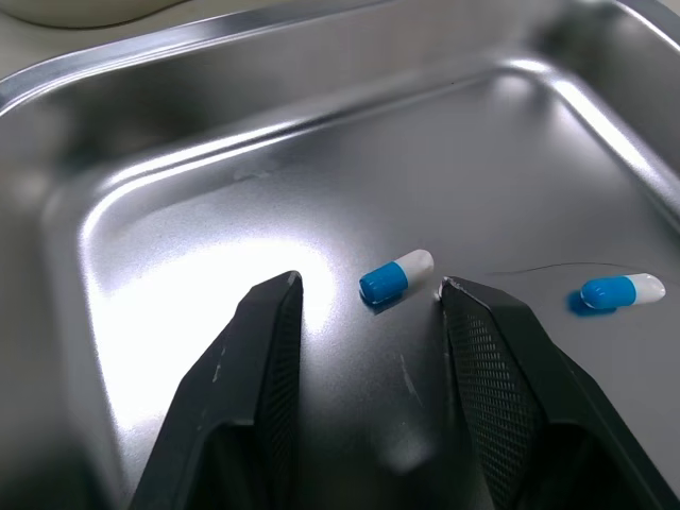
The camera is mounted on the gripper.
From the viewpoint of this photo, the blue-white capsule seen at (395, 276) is 10.1 cm away.
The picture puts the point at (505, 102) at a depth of 13.8 cm.
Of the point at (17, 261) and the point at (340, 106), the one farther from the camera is the point at (340, 106).
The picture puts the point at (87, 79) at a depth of 10.1 cm.
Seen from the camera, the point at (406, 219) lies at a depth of 11.4 cm.
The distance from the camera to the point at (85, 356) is 9.3 cm.
